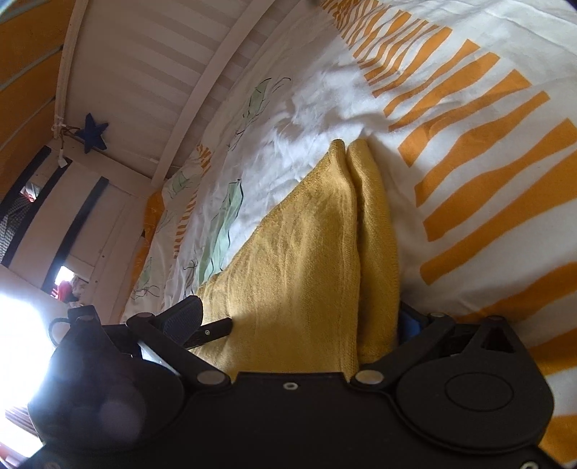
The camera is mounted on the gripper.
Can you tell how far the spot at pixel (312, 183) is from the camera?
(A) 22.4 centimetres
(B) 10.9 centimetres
(A) 22.4 centimetres

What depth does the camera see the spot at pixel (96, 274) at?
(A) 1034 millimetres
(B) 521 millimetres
(A) 1034 millimetres

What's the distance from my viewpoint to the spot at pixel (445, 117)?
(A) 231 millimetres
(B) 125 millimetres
(B) 125 millimetres

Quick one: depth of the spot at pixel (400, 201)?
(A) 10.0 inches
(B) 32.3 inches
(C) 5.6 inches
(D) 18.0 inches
(C) 5.6 inches

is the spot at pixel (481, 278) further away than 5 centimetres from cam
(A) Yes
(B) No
(A) Yes

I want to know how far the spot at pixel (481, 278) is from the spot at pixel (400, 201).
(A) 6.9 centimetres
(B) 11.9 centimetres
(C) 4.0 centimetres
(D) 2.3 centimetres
(A) 6.9 centimetres

